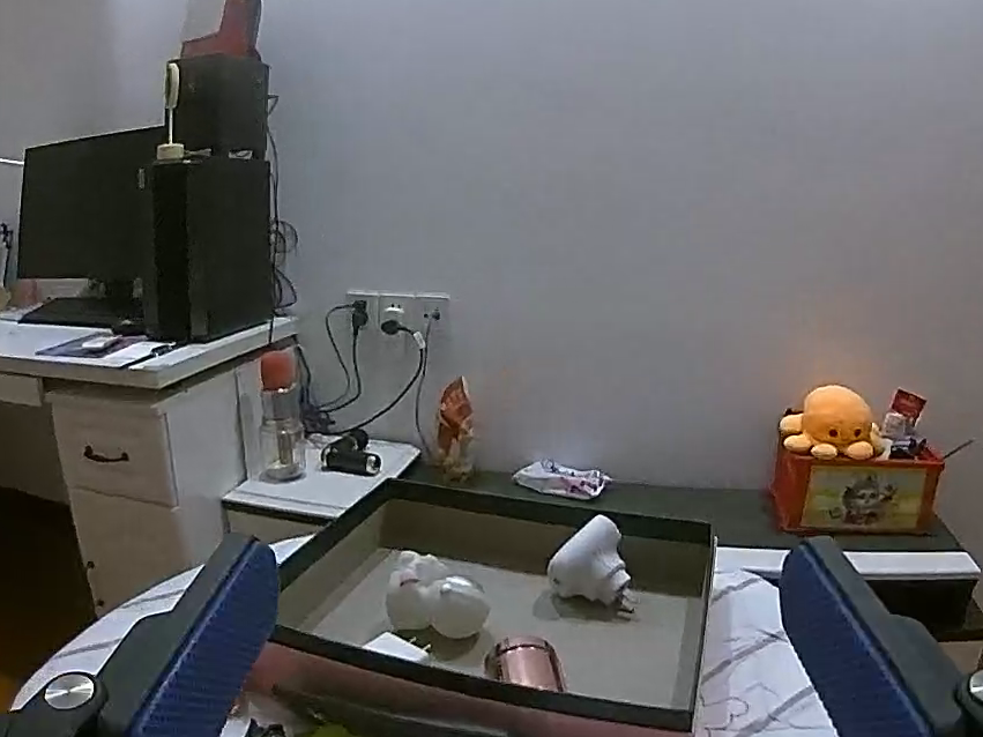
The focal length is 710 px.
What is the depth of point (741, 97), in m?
1.342
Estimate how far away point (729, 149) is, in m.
1.369
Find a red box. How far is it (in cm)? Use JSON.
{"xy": [854, 458], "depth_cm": 122.7}
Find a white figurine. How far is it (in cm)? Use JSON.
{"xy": [436, 596], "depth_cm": 44.5}
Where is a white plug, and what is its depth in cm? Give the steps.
Location: (591, 564)
Edge pixels: (585, 524), (590, 605)
Size in the image = sqrt((590 - 585)^2 + (605 - 524)^2) = 81 px
Physical size ≈ 6.0 cm
Depth = focal length * physical size / size in the image = 710 * 6.0 / 81 = 52.6 cm
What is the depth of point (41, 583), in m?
1.581
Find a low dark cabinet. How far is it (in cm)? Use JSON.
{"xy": [768, 527], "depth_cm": 131.5}
